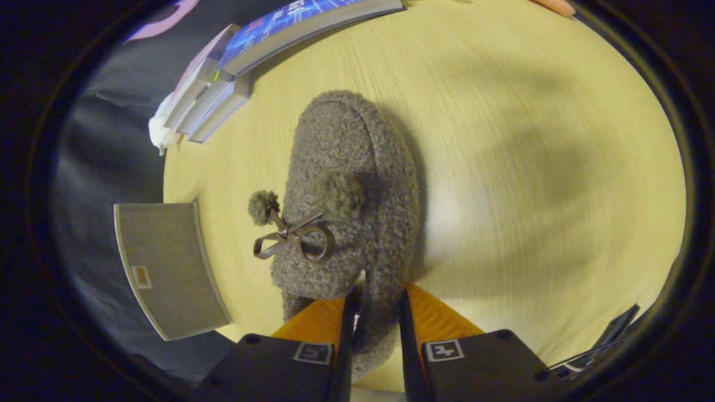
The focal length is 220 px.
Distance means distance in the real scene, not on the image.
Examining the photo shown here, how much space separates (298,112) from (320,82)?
0.152 ft

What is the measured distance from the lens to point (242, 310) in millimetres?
280

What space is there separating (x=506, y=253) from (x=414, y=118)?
144 millimetres

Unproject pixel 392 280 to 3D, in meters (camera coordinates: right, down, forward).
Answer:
(0.019, 0.051, 0.112)

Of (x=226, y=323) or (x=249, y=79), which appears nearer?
(x=249, y=79)

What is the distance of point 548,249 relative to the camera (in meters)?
0.115

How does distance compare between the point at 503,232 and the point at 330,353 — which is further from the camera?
the point at 503,232

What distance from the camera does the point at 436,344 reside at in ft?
0.198

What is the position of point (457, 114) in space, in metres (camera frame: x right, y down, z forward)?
(0.078, -0.080, 0.147)

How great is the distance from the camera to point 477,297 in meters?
0.140

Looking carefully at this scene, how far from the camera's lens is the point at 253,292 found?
0.850ft

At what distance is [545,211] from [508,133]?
2.96 inches

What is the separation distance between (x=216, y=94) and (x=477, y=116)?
0.344m

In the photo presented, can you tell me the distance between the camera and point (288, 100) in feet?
0.731

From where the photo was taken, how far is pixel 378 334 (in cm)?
10.5

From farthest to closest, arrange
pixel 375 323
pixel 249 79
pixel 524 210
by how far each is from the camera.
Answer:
pixel 249 79, pixel 524 210, pixel 375 323

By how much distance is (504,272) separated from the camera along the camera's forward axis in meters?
0.131

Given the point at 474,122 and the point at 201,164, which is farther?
the point at 201,164

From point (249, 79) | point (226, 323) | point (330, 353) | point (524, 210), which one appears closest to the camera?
point (330, 353)

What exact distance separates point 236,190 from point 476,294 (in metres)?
0.304

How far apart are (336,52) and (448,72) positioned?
0.135 m

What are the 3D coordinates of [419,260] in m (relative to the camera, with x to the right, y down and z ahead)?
(0.048, 0.054, 0.160)

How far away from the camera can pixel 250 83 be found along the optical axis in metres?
0.261
